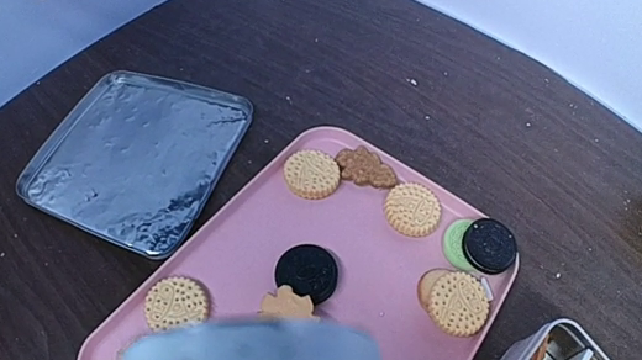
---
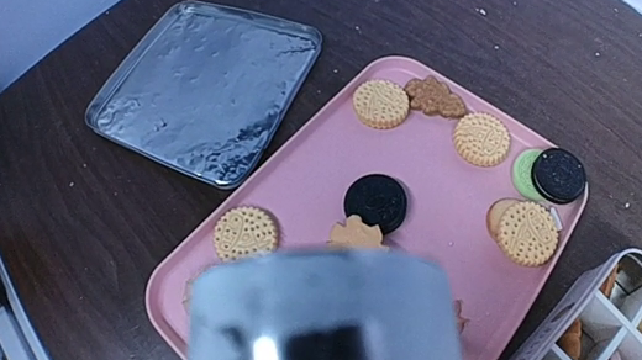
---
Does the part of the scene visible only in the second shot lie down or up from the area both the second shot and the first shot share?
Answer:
down
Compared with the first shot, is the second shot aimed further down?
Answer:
yes
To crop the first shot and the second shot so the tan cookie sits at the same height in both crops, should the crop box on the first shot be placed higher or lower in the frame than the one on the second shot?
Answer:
lower
